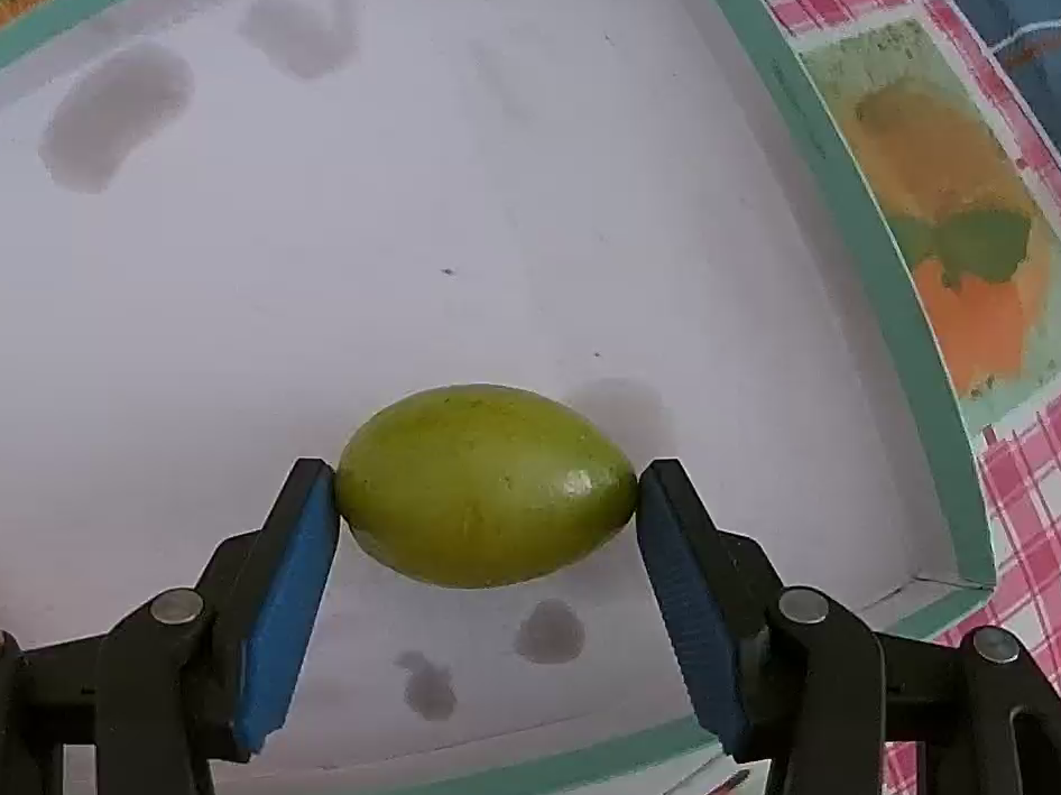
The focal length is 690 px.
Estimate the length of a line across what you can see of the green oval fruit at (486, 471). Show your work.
Real size ≈ 3.6 cm
Opposite edges: (486, 385), (486, 588)
Apparent size = 588 - 385 = 203 px
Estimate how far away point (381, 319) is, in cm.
15.9
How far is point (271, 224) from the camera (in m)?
0.170
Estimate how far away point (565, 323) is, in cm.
15.4
